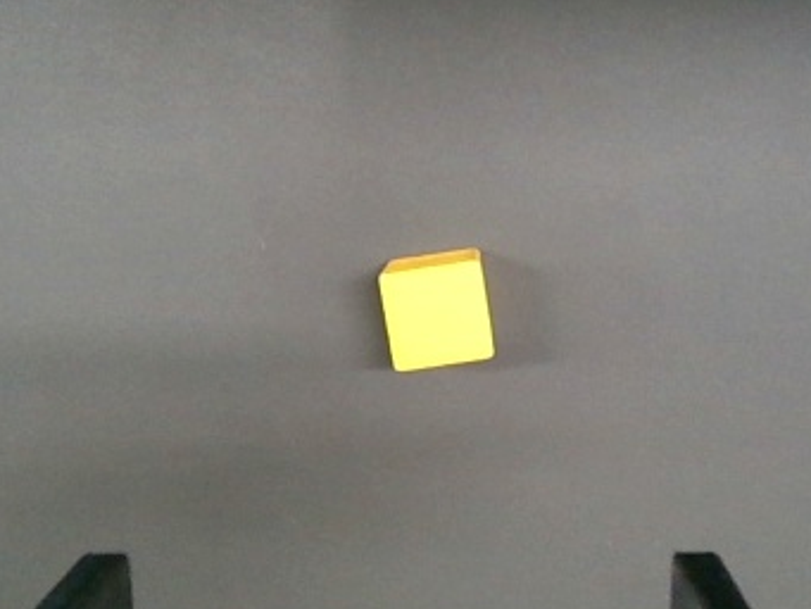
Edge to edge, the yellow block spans 1.9 in.
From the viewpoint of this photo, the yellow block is 17.7 in away.
